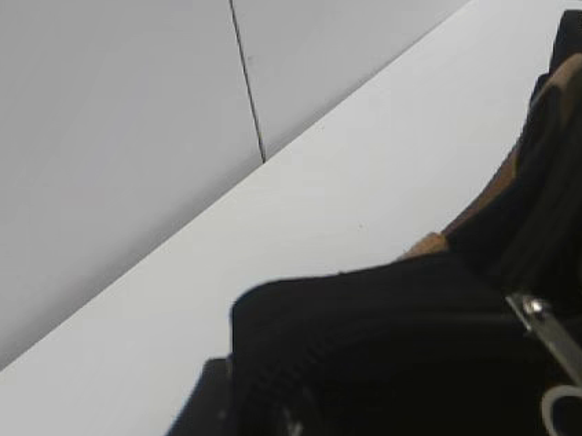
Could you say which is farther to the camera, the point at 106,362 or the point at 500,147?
the point at 500,147

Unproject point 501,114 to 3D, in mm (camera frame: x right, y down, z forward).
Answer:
(170, -84, 571)

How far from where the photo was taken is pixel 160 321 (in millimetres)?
429

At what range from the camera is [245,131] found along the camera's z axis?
0.56 meters

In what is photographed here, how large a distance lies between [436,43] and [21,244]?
0.47 metres

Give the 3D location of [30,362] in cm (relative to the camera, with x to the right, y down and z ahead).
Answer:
(-16.4, 9.1, 41.7)

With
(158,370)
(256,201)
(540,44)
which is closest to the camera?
(158,370)

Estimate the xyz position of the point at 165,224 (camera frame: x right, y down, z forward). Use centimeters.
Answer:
(-9.8, 0.5, 52.2)

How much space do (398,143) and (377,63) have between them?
152 millimetres

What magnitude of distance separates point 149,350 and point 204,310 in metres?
0.04

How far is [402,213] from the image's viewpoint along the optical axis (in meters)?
0.48

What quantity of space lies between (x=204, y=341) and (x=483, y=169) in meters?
0.24

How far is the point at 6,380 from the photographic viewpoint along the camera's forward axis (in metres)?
0.41

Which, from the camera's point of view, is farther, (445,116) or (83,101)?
(445,116)

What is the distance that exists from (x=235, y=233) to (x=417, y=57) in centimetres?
31.2

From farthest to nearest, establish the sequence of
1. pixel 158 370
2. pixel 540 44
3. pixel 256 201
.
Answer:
pixel 540 44, pixel 256 201, pixel 158 370

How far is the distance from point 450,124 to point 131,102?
264 millimetres

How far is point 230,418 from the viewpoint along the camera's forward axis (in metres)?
0.09

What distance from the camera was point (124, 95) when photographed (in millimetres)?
461

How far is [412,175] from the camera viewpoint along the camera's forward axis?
0.52 metres

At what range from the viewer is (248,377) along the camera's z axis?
105 mm

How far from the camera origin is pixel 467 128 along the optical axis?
562 mm
